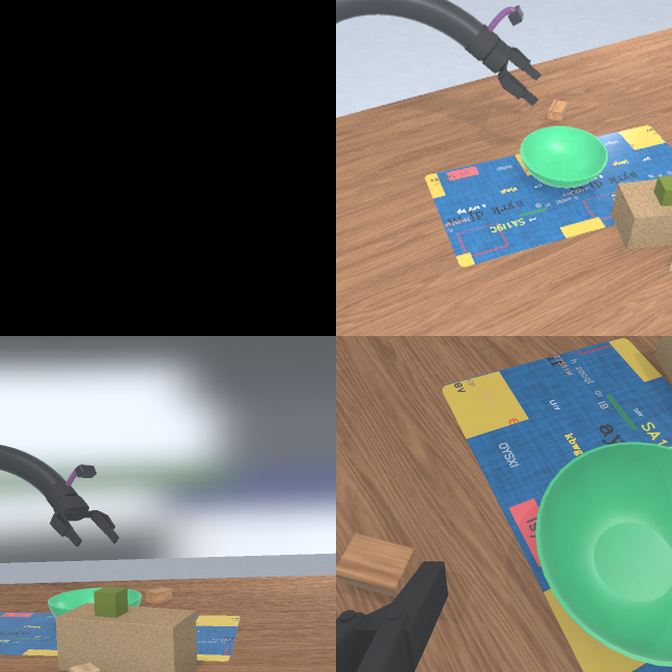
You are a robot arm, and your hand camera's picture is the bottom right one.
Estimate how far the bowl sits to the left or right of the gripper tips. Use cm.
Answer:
Centering the tool tip on the bowl calls for a sideways translation of 8.8 centimetres to the right.
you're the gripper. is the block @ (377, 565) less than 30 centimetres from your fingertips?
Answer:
yes
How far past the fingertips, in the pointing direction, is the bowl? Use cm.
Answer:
Along the tool axis, the bowl sits beyond the tool tip by 16.7 centimetres.
